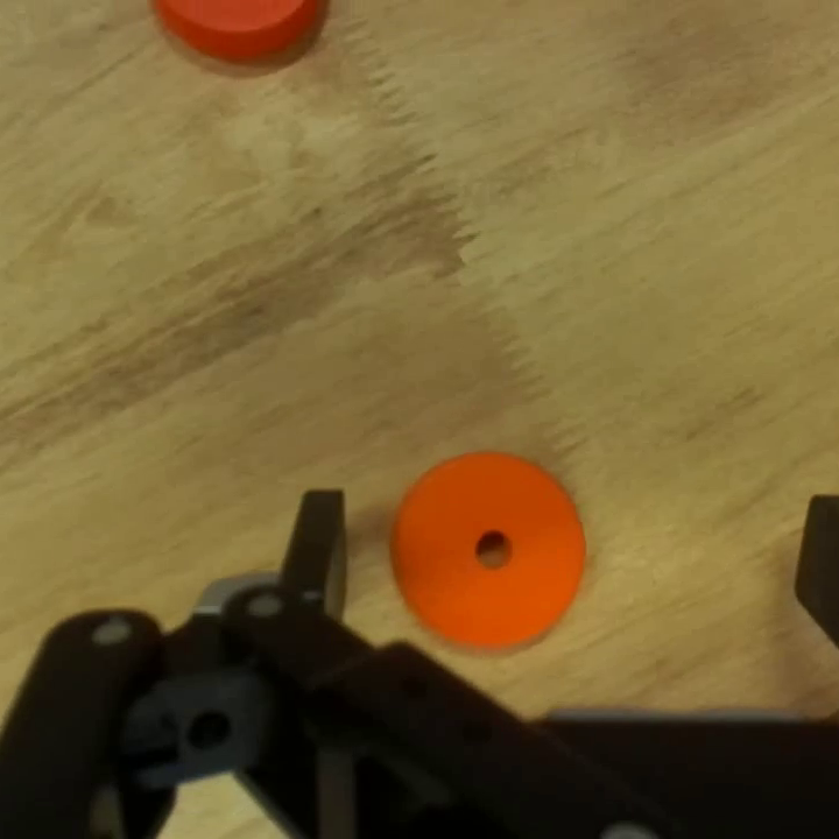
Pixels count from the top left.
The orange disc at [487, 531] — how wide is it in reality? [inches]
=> 1.5 in.
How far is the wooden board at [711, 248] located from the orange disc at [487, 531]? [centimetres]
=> 7.7 cm.
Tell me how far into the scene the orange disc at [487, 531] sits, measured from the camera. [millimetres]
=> 166 mm.
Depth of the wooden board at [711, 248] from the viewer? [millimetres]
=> 181 mm.
